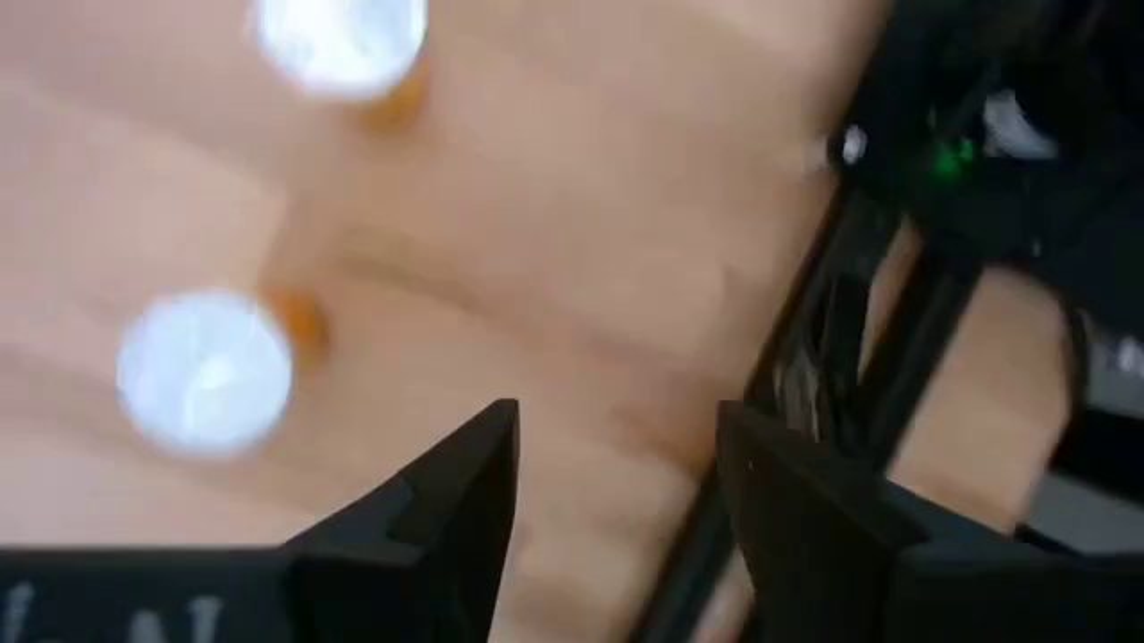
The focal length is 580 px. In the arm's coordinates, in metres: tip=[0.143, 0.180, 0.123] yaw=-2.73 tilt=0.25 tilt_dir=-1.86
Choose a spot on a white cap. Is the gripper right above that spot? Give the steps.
White cap: pixel (204, 375)
Spot straight below the gripper: (549, 312)
Offset right in the image ~ -0.105 m
Offset up in the image ~ -0.005 m
Image right, in the arm's axes = (cos(yaw), sin(yaw)) = (cos(-2.73), sin(-2.73)) = (-0.916, -0.400)
Image up, in the arm's axes = (-sin(yaw), cos(yaw)) = (0.400, -0.916)
Move = offset right * image right + offset up * image up = -0.105 * (-0.916, -0.400) + (-0.005) * (0.400, -0.916) = (0.094, 0.047) m
Goal = tip + move = (0.143, 0.180) + (0.094, 0.047) = (0.237, 0.227) m
Length of the move = sqrt(0.094**2 + 0.047**2) = 0.105 m
Lined up (within 0.02 m)? 0.105 >= 0.02, so no
